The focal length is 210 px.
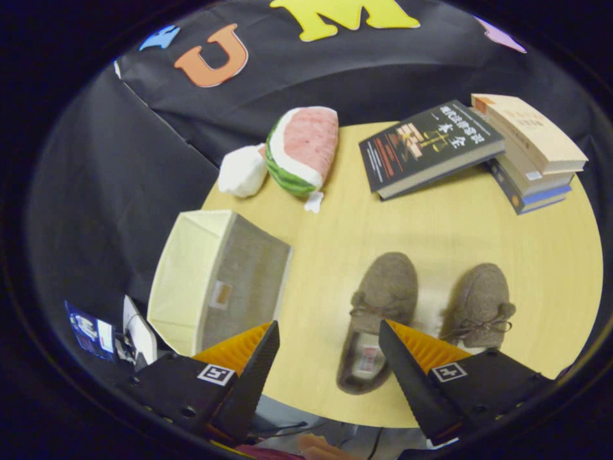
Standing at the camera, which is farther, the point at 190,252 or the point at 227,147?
the point at 227,147

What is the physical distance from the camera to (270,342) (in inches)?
4.46

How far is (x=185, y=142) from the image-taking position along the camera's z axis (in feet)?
2.741

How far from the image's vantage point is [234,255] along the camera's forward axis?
0.949ft

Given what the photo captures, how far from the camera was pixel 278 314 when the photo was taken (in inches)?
13.62

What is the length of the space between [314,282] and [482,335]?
0.915 ft

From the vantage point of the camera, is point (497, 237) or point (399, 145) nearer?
point (497, 237)

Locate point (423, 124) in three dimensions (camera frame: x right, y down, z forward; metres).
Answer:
(0.218, -0.242, 0.301)

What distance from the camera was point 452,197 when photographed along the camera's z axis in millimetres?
297

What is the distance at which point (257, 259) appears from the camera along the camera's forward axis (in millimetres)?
331

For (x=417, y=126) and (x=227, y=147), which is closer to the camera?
(x=417, y=126)

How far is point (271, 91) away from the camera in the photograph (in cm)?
55.3

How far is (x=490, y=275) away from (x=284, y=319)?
33.5 cm

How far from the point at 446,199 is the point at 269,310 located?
39.8 centimetres

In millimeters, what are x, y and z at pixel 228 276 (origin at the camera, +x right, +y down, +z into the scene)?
(-115, 76, 276)

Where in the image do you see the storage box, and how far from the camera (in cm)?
(217, 281), 25.9 cm

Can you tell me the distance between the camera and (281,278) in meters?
0.380

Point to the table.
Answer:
[546, 255]

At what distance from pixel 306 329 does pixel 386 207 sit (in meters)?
0.286
